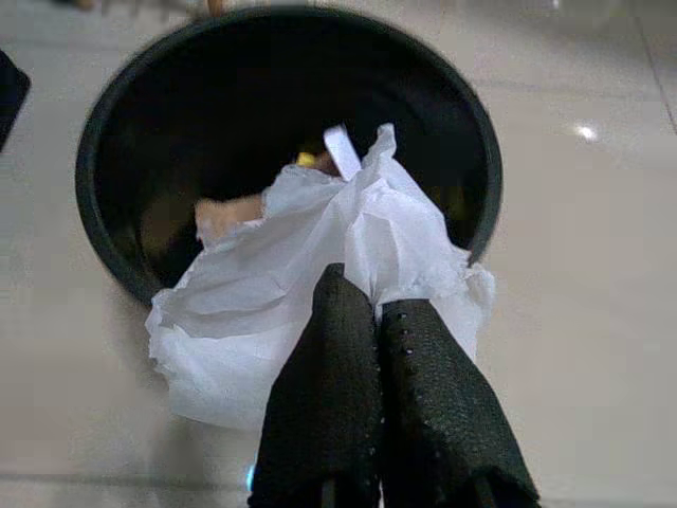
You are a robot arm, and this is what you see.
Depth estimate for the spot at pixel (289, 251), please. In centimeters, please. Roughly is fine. 13 cm.
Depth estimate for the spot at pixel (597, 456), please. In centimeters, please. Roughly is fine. 43 cm.
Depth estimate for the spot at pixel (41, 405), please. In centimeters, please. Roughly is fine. 42 cm.
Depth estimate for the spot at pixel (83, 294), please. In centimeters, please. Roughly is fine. 46 cm.
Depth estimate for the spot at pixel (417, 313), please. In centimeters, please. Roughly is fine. 7 cm.
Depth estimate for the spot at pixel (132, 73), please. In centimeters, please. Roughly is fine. 27 cm.
